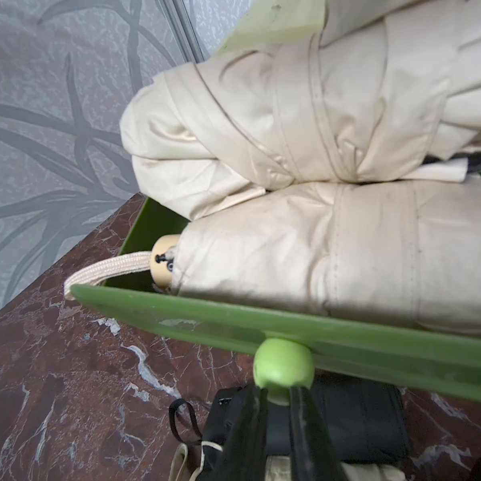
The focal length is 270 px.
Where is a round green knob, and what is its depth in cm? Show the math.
Position in the image: (284, 367)
Endpoints: (253, 362), (313, 380)
Span in the image = √((313 − 253)² + (380 − 362)²) = 63 px
Physical span ≈ 2.1 cm
Distance from the camera = focal length × physical span ÷ span in the image = 270 × 2.1 ÷ 63 = 9.0 cm
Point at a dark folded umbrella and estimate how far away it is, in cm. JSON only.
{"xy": [358, 421], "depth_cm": 19.0}
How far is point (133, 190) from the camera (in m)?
0.619
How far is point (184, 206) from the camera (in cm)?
12.5
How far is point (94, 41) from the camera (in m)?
0.493
